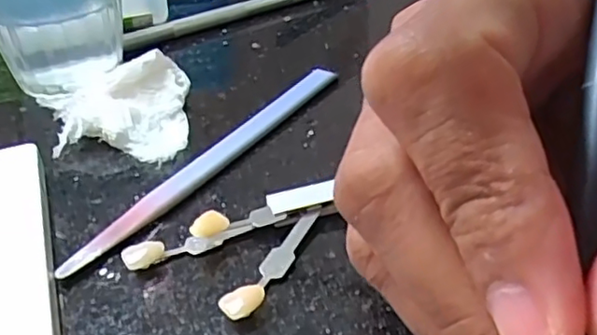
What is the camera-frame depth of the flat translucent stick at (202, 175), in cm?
21.4
